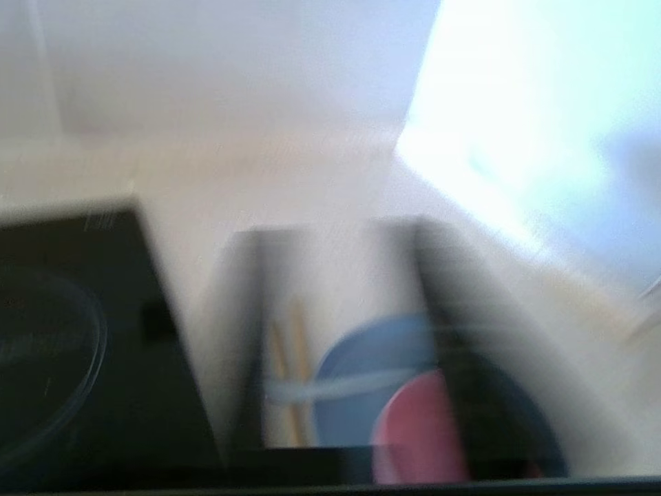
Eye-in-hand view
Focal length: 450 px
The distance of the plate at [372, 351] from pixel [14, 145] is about 17.7 inches.
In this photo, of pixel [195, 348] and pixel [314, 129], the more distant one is pixel [314, 129].
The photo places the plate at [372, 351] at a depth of 15.0 inches.
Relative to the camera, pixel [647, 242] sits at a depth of 17.6 inches.
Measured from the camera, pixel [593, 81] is 18.3 inches away.
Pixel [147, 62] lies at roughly 20.1 inches from the camera.
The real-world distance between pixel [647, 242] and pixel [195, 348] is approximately 17.0 inches.
